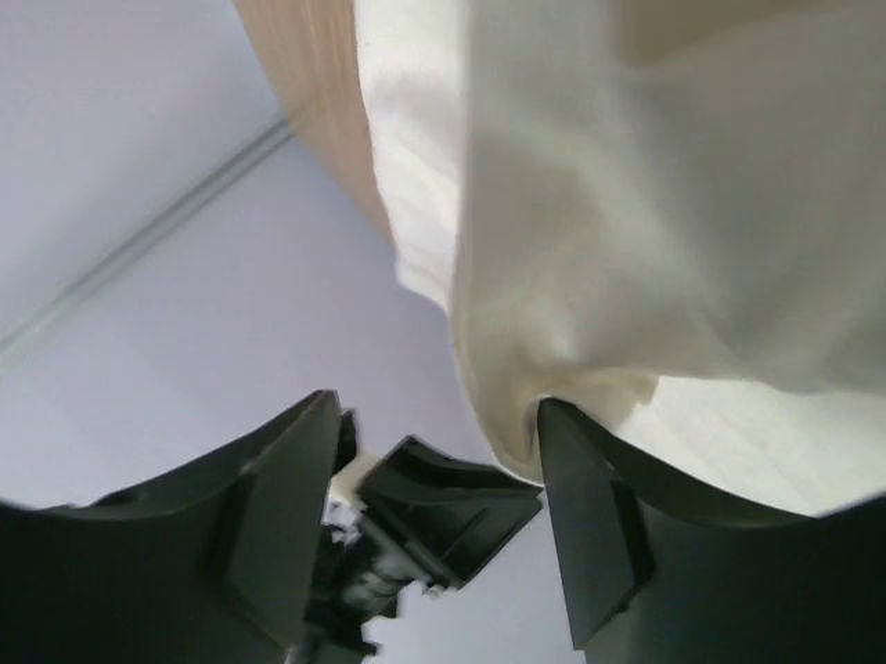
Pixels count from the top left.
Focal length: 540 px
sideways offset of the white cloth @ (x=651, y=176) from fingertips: right: 4 cm
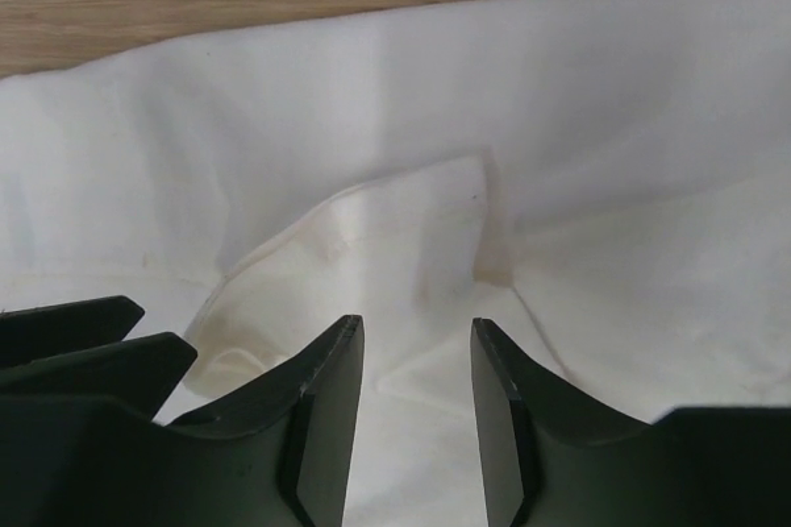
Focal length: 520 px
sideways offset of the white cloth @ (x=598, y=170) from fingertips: right: 6 cm
